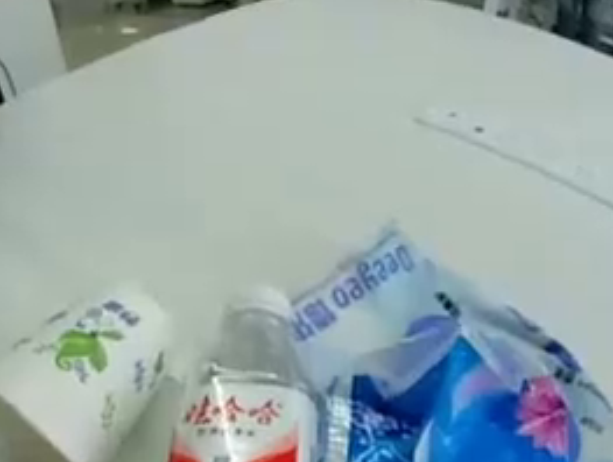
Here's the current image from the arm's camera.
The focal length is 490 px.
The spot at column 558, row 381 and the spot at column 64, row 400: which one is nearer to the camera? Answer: Looks like the spot at column 64, row 400.
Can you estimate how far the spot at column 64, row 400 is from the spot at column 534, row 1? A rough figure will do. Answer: 330 cm or so.
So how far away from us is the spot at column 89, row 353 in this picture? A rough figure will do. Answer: 17 cm from the camera.
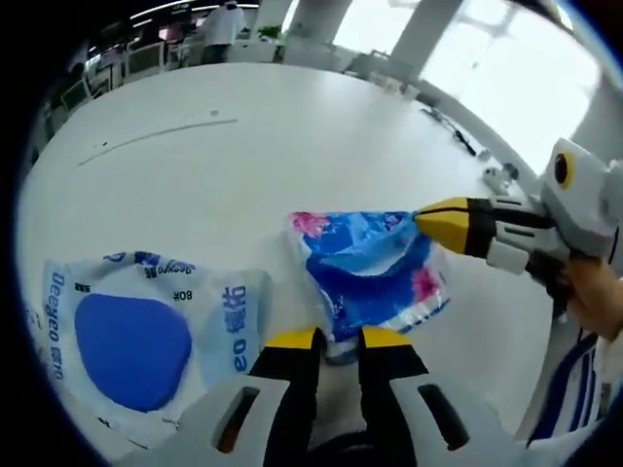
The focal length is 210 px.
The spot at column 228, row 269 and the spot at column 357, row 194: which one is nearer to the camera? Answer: Looks like the spot at column 228, row 269.
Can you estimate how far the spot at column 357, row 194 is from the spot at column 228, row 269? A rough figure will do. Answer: 15 cm or so.
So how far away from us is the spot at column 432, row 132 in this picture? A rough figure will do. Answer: 54 cm from the camera.
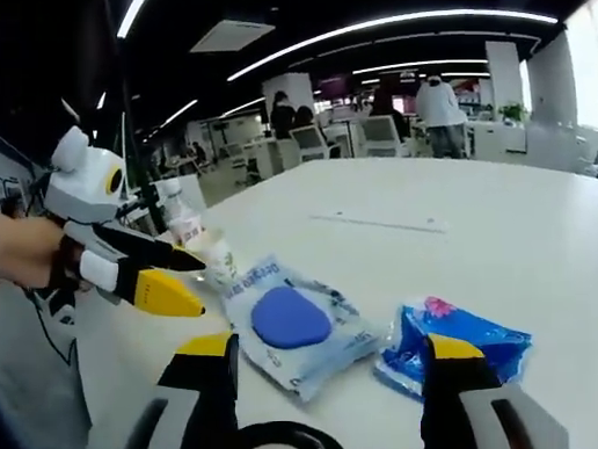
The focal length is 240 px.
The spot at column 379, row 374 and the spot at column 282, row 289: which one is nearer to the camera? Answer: Looks like the spot at column 379, row 374.
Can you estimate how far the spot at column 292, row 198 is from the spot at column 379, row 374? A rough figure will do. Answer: 57 cm or so.
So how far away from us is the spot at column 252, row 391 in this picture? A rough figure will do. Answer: 19 cm from the camera.
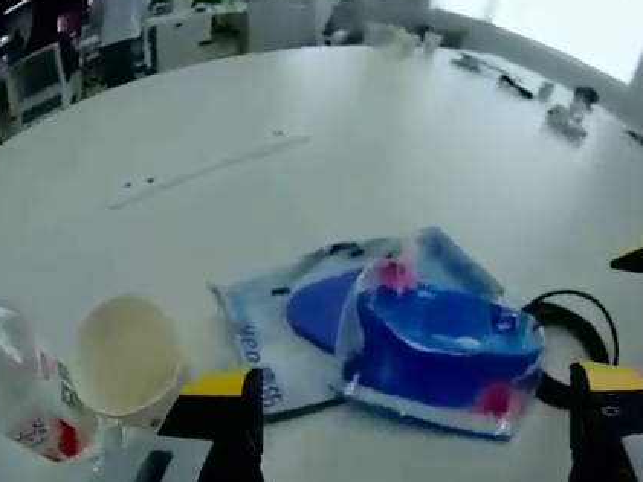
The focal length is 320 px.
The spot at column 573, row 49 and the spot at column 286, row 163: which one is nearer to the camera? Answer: Looks like the spot at column 286, row 163.
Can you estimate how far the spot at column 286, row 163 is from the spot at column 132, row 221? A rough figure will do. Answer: 20 cm or so.
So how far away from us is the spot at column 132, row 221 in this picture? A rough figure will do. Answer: 32 cm from the camera.
